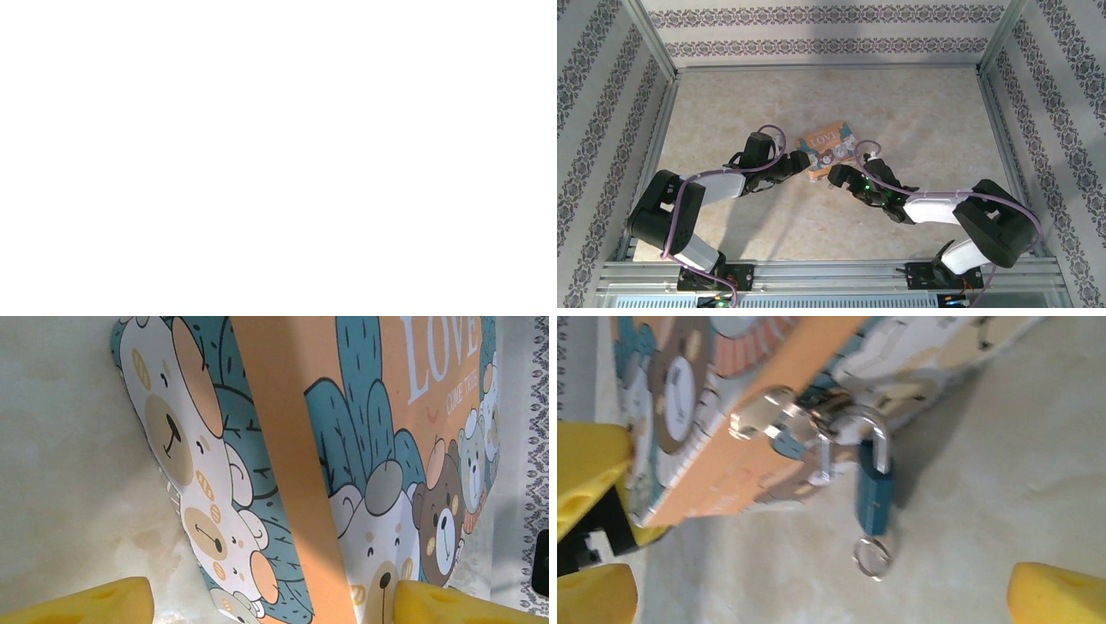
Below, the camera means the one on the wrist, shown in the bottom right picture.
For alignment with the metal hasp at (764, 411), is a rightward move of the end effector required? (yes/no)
no

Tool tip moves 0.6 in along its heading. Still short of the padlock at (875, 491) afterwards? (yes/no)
yes

